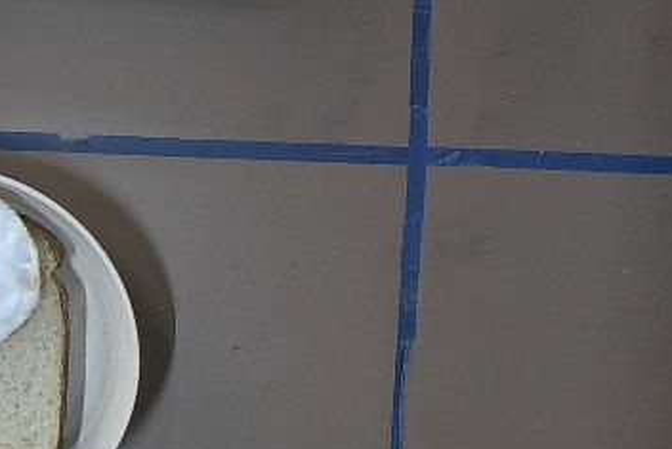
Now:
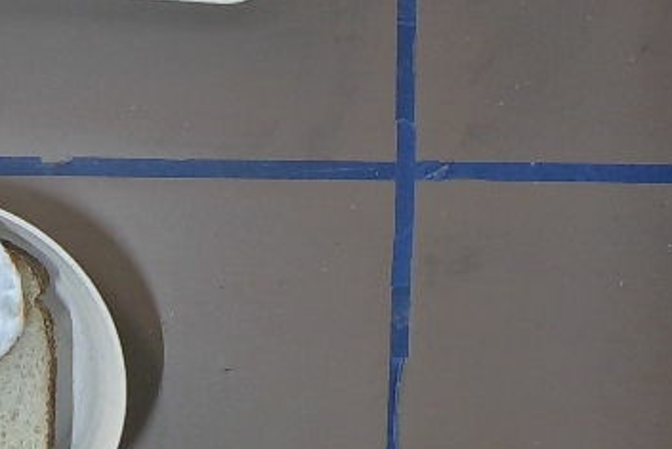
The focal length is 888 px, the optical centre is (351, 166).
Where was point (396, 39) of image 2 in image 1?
[411, 26]
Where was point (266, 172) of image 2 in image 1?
[280, 154]
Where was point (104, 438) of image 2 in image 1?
[115, 412]
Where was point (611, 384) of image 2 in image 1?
[613, 370]
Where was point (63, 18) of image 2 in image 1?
out of view
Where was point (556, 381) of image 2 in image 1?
[559, 365]
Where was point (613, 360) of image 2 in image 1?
[615, 346]
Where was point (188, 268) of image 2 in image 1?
[201, 246]
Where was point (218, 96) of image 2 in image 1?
[236, 78]
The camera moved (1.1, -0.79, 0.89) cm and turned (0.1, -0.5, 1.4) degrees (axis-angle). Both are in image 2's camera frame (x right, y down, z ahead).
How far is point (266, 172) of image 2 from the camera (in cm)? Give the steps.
Same point in image 1: (280, 154)
Lens distortion: small
With the camera's turn undone = (280, 154) rotated by (-0.1, 0.5, -1.4) degrees = (288, 157)
Shift in x = 288 - 266 = 22 px
Pixels from centre = 288 - 351 = -63 px
Depth = (focal length · move right - pixels from centre · move ahead) / shift = (888 · 1.1 - (-63) · 0.89) / 22 = (976.8 - (-56.07)) / 22 = 1032.87 / 22 = 46.9 cm
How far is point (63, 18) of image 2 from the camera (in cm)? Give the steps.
Same point in image 1: out of view, so can't triangulate
Depth ≈ 45.1 cm
